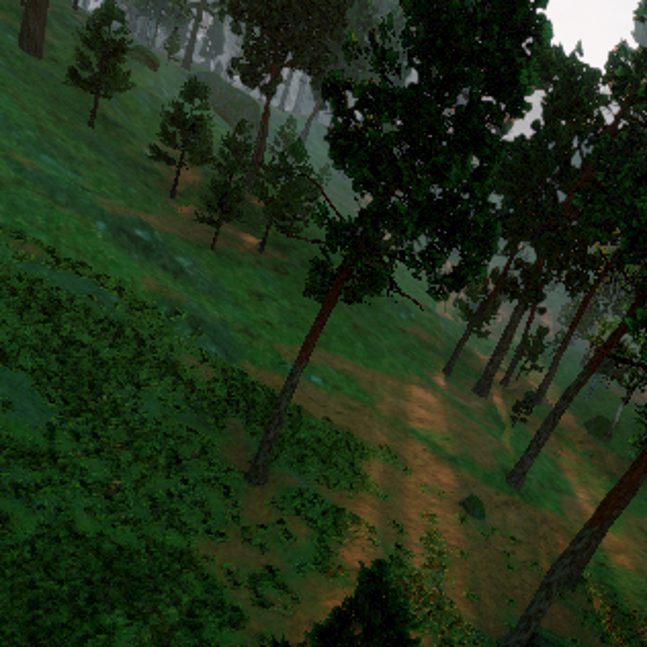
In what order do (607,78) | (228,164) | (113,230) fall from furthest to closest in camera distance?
(607,78) → (228,164) → (113,230)

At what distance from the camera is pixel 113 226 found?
142 feet

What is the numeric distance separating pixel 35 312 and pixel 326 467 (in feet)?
48.1

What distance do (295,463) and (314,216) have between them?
13972 millimetres

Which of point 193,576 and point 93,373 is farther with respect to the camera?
point 93,373

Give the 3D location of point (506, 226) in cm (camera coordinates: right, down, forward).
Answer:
(1445, -734, 5164)

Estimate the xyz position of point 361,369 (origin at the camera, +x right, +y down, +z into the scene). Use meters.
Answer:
(2.89, 3.52, 47.67)

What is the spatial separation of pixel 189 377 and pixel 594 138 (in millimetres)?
40645

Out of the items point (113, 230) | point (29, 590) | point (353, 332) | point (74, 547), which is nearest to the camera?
point (29, 590)

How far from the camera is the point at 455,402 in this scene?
166ft

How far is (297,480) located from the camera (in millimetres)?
31064

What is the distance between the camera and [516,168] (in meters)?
50.9

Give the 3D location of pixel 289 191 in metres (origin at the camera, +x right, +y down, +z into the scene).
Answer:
(-2.03, -9.37, 53.43)

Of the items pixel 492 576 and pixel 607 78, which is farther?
pixel 607 78

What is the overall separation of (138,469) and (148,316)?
12.8 m

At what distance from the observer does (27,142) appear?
47.4 metres

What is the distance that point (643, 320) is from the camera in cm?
2079

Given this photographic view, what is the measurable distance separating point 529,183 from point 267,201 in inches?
800

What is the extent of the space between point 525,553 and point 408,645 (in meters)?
24.8

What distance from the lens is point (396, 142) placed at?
25.0 m

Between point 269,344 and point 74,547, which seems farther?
point 269,344

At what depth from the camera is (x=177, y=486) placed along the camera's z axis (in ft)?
89.4

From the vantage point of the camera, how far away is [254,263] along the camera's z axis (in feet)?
174
